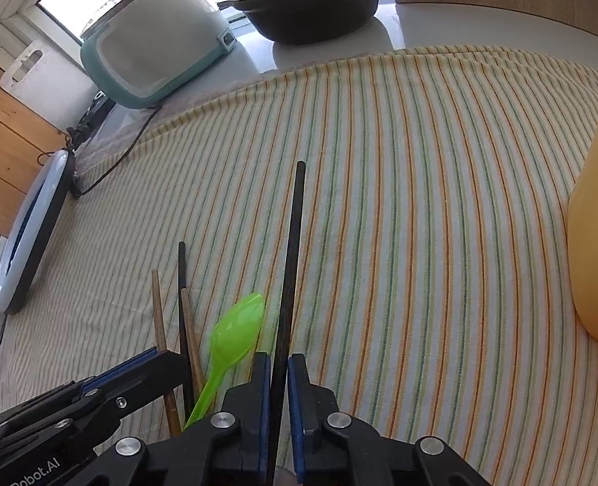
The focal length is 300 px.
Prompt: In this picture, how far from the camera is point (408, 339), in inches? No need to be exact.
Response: The camera is 5in from point (408, 339).

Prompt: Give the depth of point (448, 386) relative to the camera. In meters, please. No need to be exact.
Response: 0.11m, roughly.

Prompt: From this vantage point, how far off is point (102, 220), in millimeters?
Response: That's 263mm.

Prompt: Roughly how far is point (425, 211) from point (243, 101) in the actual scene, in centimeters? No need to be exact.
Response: It comes to 19cm.

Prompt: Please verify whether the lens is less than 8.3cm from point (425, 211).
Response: no

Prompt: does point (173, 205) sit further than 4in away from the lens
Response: yes

